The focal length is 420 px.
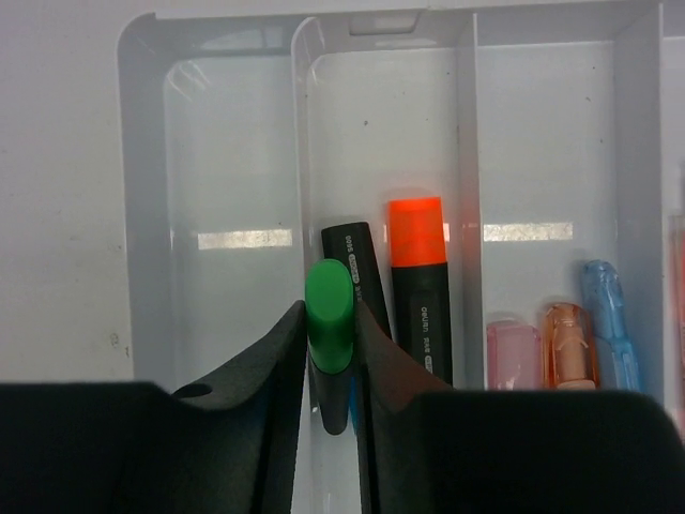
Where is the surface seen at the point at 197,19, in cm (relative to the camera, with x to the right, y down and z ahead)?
(-6.8, -10.7, 18.4)

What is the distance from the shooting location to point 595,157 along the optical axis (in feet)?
0.682

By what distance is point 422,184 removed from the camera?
0.211m

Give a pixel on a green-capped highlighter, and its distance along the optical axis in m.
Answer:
[329, 313], 0.129 m

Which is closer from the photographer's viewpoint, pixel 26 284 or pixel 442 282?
pixel 442 282

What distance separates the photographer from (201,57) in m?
0.211

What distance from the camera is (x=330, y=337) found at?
0.131 meters

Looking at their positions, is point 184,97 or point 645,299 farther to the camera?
point 184,97

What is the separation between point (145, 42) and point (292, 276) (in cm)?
13.0

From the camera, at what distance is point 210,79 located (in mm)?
213

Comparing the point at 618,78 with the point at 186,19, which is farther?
the point at 618,78

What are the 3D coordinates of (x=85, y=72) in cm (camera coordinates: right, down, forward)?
(-13.9, -9.9, 21.7)

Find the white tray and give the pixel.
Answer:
[142, 214]

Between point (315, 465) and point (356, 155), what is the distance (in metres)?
0.162

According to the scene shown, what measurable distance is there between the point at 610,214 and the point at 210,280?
0.681 ft

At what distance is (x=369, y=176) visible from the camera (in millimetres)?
212

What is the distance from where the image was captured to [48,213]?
8.70 inches

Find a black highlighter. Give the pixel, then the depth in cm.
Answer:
(361,258), 19.5 cm

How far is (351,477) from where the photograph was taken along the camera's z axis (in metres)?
0.218

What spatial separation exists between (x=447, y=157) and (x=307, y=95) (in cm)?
7.8
